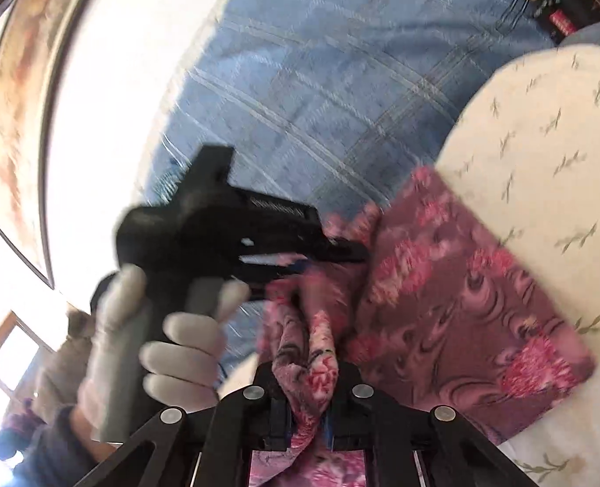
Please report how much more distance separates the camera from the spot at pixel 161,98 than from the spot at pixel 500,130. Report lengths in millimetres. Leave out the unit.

451

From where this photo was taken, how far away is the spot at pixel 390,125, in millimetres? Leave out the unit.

288

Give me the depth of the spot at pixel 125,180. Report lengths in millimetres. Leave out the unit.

755

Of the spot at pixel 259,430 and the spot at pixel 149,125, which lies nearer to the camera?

spot at pixel 259,430

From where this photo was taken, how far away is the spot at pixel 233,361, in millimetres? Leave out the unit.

561

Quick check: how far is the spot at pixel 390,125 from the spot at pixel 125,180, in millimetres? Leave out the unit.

837

